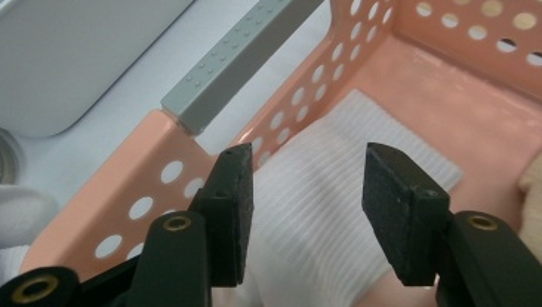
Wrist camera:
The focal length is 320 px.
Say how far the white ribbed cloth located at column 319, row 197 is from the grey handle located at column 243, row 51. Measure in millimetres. 67 millimetres
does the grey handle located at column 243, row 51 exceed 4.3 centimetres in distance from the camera yes
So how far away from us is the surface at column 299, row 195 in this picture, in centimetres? 13 centimetres
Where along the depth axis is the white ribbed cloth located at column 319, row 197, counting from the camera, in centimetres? 14 centimetres
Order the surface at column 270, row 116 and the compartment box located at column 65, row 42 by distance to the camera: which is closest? the surface at column 270, row 116
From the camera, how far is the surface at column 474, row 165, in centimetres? 16 centimetres
